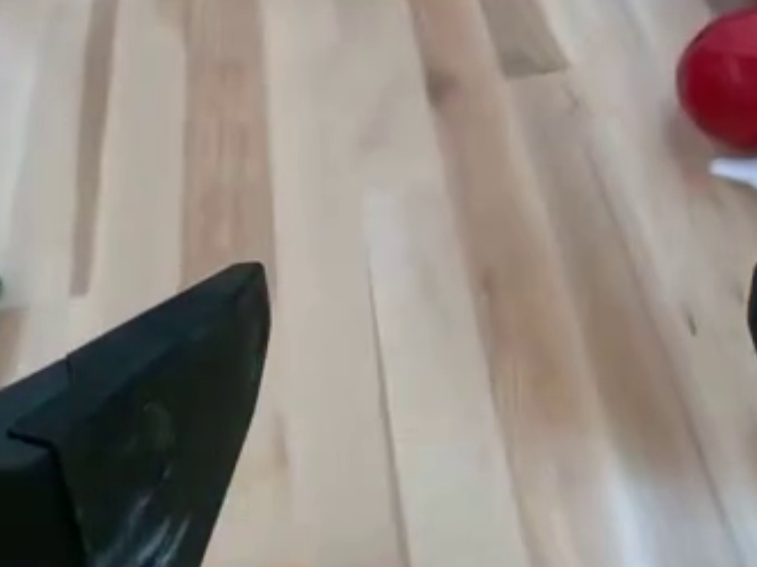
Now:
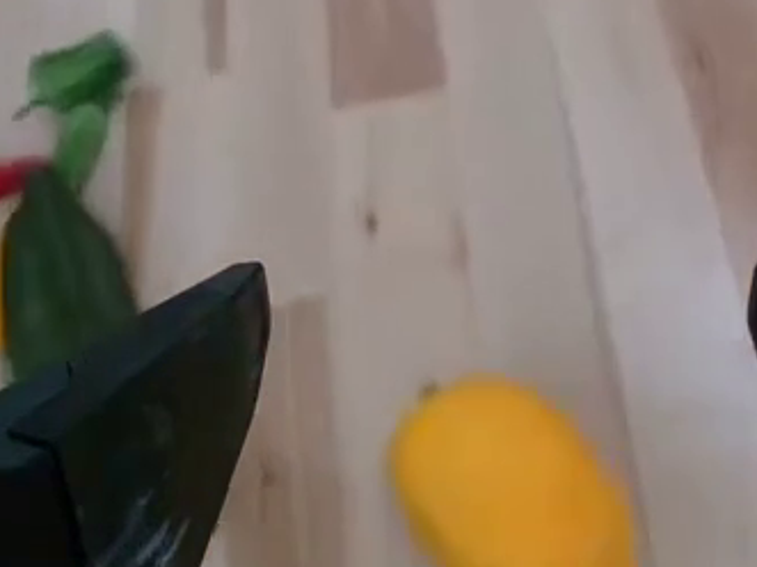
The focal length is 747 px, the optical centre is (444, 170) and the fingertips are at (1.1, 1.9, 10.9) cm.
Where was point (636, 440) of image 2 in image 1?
out of view
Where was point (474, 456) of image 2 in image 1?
out of view
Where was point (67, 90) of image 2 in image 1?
out of view
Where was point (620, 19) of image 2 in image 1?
[426, 251]
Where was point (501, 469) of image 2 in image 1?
out of view
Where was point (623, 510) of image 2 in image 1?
out of view
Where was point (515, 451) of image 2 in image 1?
out of view
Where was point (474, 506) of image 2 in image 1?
out of view
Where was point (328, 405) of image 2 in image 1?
out of view
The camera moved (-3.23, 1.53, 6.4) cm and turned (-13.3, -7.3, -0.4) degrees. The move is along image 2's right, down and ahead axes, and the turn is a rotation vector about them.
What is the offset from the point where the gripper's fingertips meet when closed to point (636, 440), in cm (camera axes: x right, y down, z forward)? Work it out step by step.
Match in image 1: out of view, so can't triangulate
Depth: about 23.2 cm
Right of the camera = (x - centre x) * depth / focal length = (636 - 444) * 23.2 / 747 = 6.0 cm
Down from the camera = (y - centre y) * depth / focal length = (440 - 170) * 23.2 / 747 = 8.4 cm
From the fingertips = (right, down, depth) - fingertips = (6.0, 8.4, 23.2) - (1.1, 1.9, 10.9) = (4.9, 6.5, 12.3) cm
Would closing now pinch that exact spot? no
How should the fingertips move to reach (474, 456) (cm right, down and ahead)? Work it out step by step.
Match in image 1: out of view, so can't triangulate
Depth: about 19.4 cm
Right of the camera = (x - centre x) * depth / focal length = (474 - 444) * 19.4 / 747 = 0.8 cm
Down from the camera = (y - centre y) * depth / focal length = (456 - 170) * 19.4 / 747 = 7.4 cm
From the fingertips = (right, down, depth) - fingertips = (0.8, 7.4, 19.4) - (1.1, 1.9, 10.9) = (-0.3, 5.5, 8.5) cm
Would closing now pinch that exact spot? no
